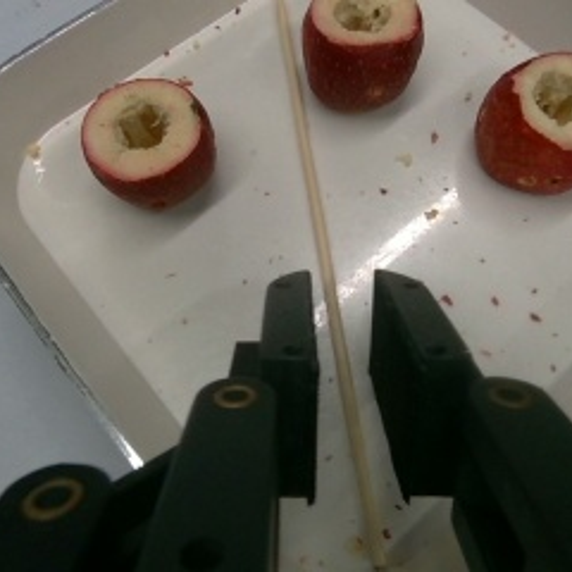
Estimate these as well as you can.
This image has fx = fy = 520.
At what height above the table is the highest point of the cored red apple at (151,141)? 2.2 cm
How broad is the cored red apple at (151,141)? 2.8 cm
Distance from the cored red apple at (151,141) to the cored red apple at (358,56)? 5.2 cm
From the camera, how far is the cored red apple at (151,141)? 11.9 cm
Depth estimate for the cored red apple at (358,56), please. 11.8 cm
